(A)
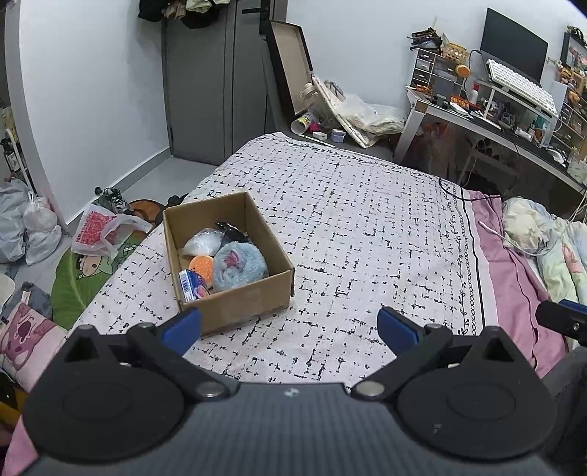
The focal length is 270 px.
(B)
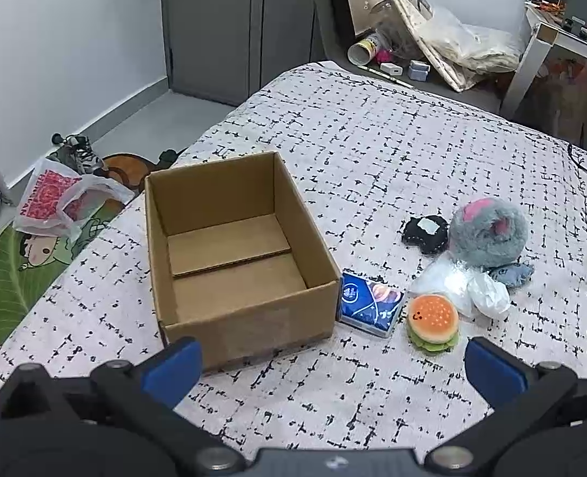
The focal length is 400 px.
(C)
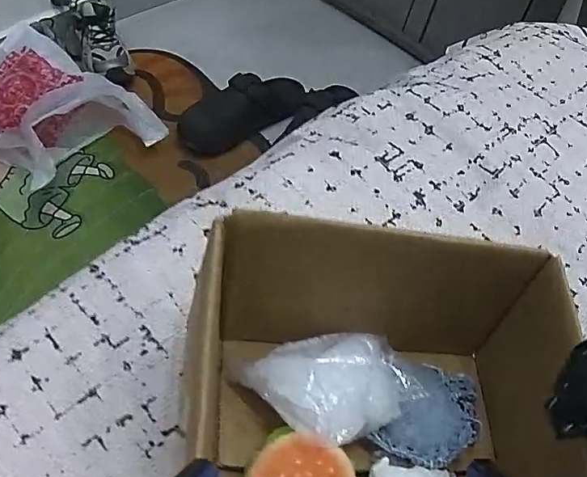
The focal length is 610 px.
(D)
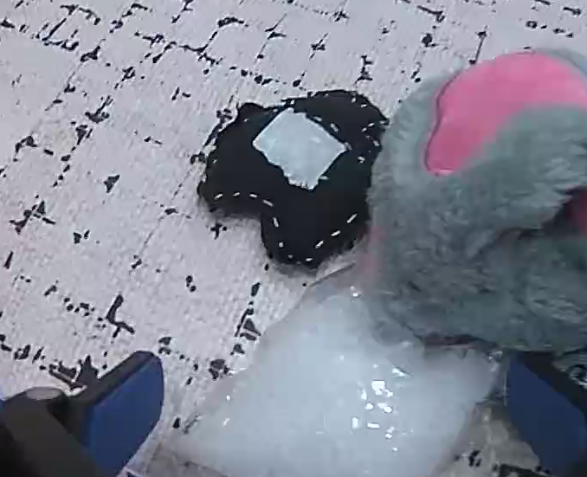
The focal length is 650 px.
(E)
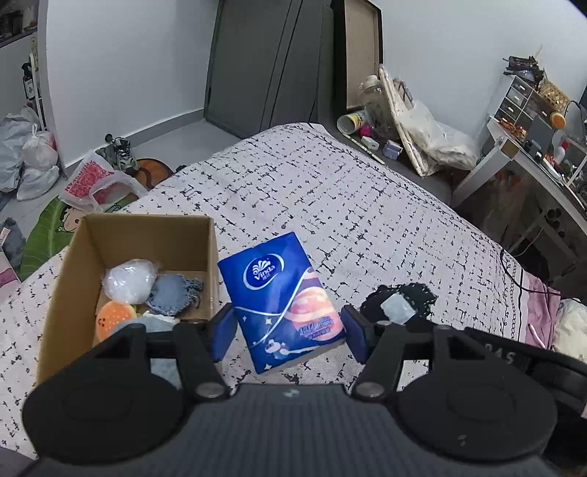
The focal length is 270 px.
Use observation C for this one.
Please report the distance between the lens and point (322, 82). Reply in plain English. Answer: The camera depth at point (322, 82) is 50 inches.
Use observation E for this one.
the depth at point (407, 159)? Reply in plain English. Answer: The camera depth at point (407, 159) is 28 inches.
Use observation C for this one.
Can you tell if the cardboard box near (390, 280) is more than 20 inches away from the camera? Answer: No.
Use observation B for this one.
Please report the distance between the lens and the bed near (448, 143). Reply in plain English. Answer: From the lens, the bed near (448, 143) is about 25 inches away.
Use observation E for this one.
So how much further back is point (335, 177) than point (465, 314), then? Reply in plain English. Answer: Depth-wise, point (335, 177) exceeds point (465, 314) by 7 inches.
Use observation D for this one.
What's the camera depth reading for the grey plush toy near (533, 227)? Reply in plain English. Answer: The camera depth at the grey plush toy near (533, 227) is 6 inches.
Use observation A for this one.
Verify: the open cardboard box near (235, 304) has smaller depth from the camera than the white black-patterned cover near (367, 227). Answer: Yes.
